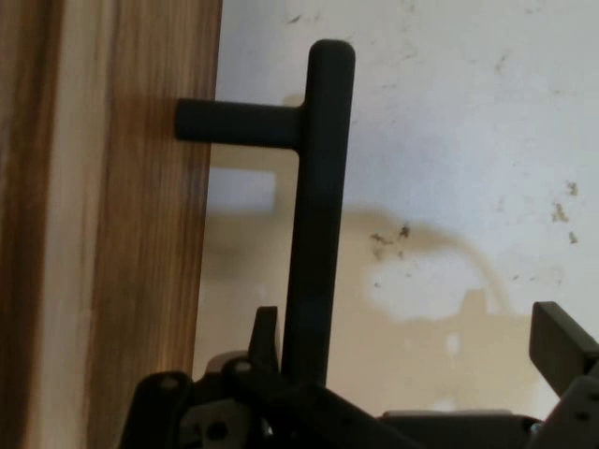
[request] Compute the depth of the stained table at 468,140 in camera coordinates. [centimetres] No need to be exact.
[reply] Its depth is about 24 cm.
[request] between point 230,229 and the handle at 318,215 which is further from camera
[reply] It's point 230,229.
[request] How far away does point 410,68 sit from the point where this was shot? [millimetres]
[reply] The camera is 244 mm from point 410,68.
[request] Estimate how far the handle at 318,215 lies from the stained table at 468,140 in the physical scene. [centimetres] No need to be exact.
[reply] 10 cm
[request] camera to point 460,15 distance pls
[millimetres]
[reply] I'd estimate 242 mm.
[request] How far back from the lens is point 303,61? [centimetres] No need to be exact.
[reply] 25 cm.
